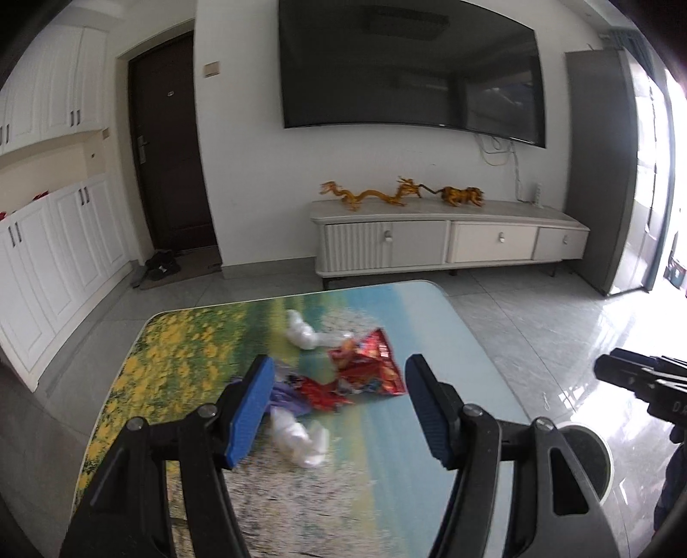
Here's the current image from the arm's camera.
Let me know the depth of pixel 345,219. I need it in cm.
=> 109.6 centimeters
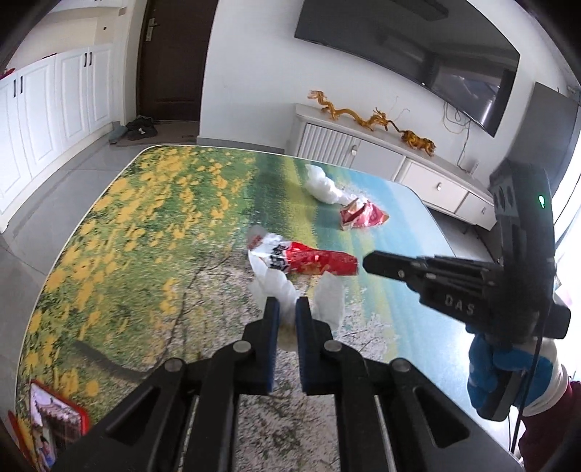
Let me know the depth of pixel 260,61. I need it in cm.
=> 92.9 centimeters
